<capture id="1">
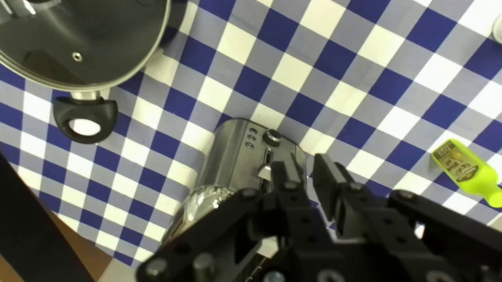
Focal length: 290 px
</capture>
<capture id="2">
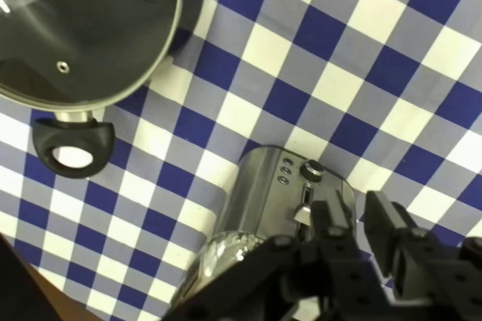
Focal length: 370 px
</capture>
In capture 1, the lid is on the left.
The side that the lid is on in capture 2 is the left.
